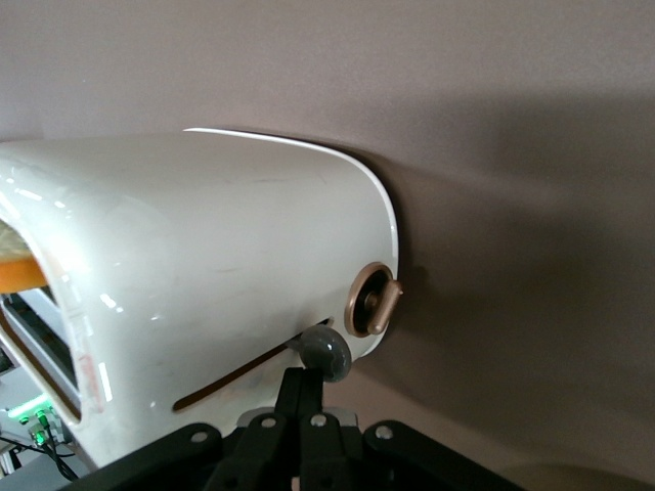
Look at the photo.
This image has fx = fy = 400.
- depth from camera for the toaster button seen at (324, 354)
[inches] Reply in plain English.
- Seen from the camera, the toaster button seen at (324, 354) lies at a depth of 6 inches.
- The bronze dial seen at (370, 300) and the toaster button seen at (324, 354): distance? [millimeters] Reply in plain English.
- Straight-line distance, the bronze dial seen at (370, 300) to the toaster button seen at (324, 354): 61 millimeters.
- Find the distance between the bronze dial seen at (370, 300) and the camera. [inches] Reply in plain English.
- Relative to the camera, the bronze dial seen at (370, 300) sits at a depth of 8 inches.
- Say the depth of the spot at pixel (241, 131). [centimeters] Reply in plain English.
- The range from the camera to the spot at pixel (241, 131) is 30 centimeters.
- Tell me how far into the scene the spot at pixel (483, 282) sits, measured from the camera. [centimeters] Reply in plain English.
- The estimated depth of the spot at pixel (483, 282) from the camera is 21 centimeters.
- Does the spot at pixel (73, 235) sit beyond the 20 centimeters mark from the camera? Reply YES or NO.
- NO
